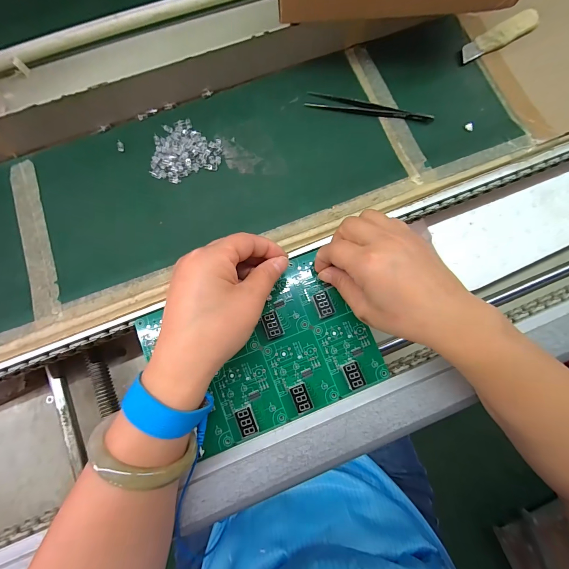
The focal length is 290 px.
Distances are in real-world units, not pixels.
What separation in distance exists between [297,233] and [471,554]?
134.7 cm

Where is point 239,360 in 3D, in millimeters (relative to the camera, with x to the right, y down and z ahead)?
(-42, 71, 269)

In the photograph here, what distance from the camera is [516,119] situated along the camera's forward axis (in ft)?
1.023

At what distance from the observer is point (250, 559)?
0.313 metres

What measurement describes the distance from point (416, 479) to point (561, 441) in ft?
0.862

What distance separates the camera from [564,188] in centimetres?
36.9

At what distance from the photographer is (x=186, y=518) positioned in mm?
235

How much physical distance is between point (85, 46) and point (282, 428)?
615 mm

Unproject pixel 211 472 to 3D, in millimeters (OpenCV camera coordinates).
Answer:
(-63, 161, 246)

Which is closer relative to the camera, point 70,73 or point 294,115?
point 294,115

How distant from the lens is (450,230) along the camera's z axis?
1.149 feet

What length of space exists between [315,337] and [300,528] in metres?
0.224

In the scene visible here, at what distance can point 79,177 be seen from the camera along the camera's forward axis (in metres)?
0.288

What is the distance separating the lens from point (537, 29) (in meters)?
0.331

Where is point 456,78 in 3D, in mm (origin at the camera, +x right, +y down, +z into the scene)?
(194, -232, 326)

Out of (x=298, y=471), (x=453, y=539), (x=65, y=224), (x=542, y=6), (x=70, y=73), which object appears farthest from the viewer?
(x=453, y=539)

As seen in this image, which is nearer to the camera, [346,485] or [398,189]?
[398,189]

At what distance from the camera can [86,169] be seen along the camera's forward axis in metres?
0.291

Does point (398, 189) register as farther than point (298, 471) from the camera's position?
Yes

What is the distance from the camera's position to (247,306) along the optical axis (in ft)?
0.667

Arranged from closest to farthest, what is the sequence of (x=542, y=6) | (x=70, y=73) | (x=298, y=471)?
(x=298, y=471), (x=542, y=6), (x=70, y=73)

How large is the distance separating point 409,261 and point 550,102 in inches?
11.45

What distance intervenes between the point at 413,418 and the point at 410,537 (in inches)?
6.95
